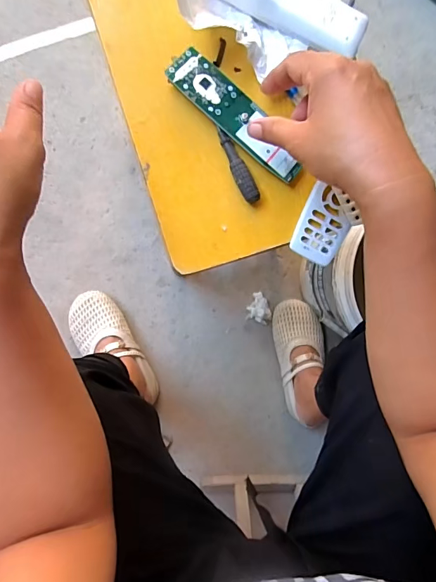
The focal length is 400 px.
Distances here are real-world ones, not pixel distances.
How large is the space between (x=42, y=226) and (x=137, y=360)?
1.036 feet

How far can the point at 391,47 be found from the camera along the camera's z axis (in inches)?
33.48

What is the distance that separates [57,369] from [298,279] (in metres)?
0.632

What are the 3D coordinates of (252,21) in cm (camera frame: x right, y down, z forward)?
(3.2, -25.0, 37.0)

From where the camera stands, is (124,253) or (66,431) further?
(124,253)

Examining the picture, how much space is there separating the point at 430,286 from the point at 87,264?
656 mm

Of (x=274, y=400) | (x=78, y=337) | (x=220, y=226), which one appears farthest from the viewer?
(x=274, y=400)

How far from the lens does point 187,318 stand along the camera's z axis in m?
0.813

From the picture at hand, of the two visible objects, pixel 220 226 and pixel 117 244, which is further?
pixel 117 244

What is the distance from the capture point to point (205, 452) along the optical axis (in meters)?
0.827

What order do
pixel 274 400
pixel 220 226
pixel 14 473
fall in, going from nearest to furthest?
pixel 14 473, pixel 220 226, pixel 274 400

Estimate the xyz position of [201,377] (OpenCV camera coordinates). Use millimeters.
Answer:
(-35, 179, 820)

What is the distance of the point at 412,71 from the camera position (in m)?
0.854

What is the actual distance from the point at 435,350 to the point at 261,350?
0.555 metres

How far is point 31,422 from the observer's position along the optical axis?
242 millimetres

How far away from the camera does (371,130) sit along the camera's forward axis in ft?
0.839

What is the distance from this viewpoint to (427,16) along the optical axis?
0.850 meters

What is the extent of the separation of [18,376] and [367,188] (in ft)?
0.799

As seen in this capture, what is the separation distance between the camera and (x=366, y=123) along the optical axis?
10.11 inches

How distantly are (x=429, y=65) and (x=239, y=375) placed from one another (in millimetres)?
778

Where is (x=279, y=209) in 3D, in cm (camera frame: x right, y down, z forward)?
(5.9, -7.8, 38.2)

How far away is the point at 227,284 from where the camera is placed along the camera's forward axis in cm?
81.6

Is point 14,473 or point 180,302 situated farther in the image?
point 180,302
